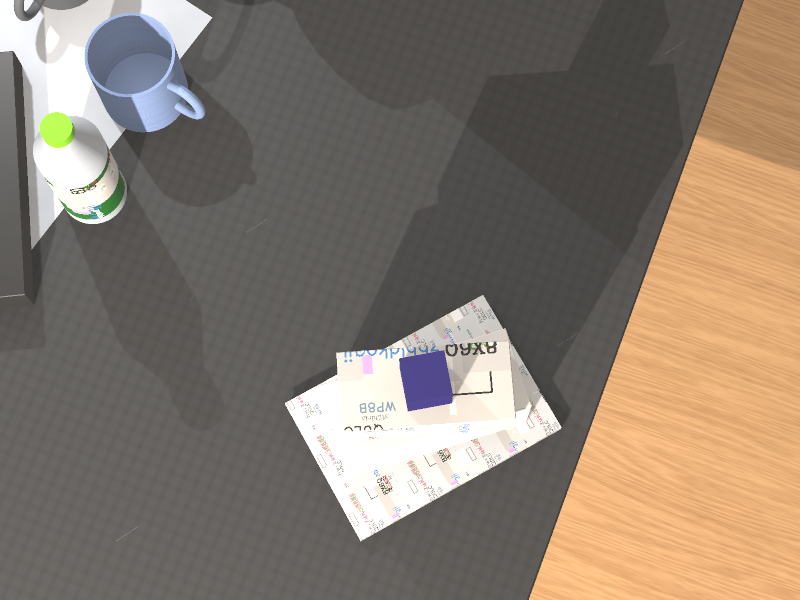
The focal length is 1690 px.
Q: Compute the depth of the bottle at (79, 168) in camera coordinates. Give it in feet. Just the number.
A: 5.2
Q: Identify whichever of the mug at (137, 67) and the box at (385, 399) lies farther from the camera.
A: mug
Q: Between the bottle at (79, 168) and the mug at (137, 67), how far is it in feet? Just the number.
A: 0.7
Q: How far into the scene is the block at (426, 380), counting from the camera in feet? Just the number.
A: 4.8
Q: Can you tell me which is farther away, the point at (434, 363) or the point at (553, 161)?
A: point at (553, 161)
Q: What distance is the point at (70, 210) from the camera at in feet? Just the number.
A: 5.5
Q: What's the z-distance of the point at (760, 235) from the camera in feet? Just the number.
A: 8.0
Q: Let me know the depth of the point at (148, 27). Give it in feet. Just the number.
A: 5.5
